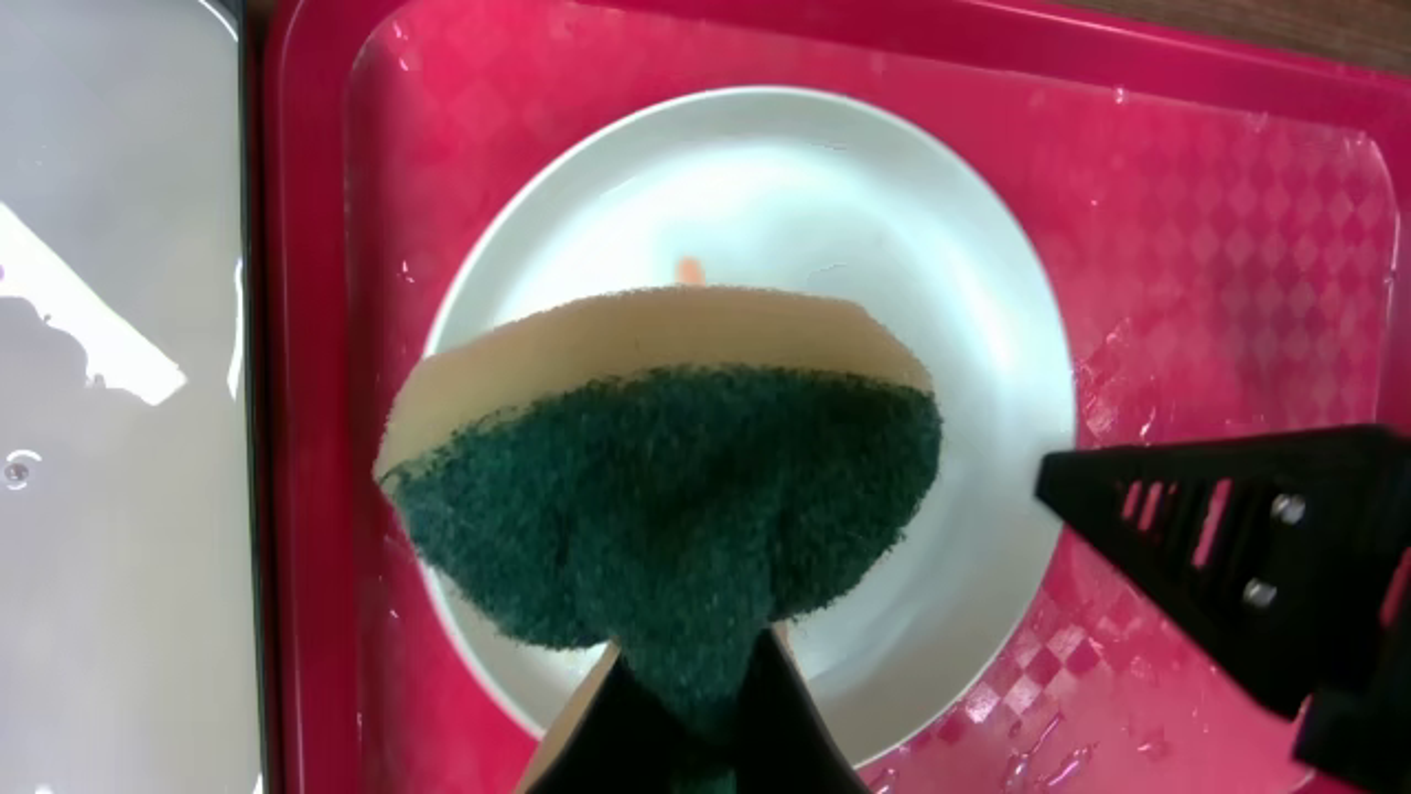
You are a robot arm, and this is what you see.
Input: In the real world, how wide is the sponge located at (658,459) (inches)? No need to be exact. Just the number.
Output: 2
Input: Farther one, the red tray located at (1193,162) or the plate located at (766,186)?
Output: red tray
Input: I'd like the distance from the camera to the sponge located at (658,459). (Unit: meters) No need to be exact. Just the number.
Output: 0.07
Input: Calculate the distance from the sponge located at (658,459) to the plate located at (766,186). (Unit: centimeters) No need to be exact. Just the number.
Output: 14
